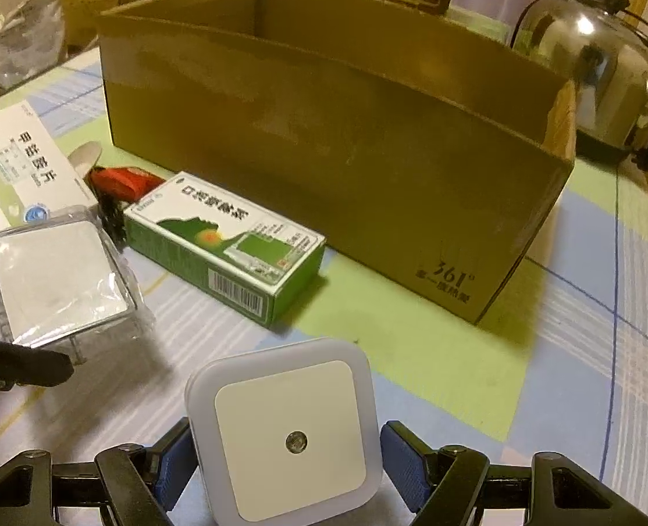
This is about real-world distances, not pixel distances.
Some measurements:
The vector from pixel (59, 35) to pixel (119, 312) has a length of 124.8 cm.
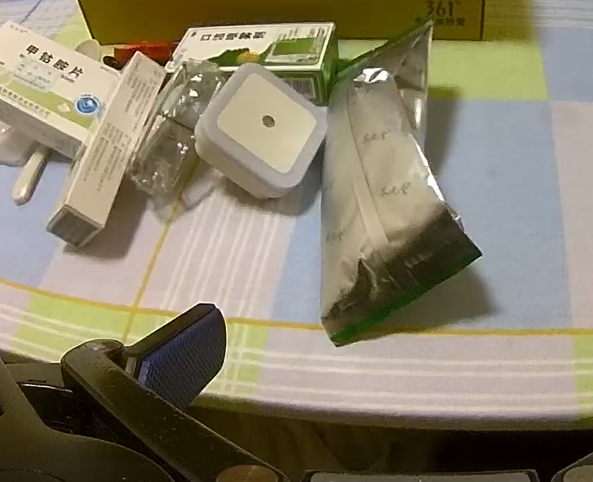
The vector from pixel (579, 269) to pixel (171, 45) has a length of 31.3 cm.
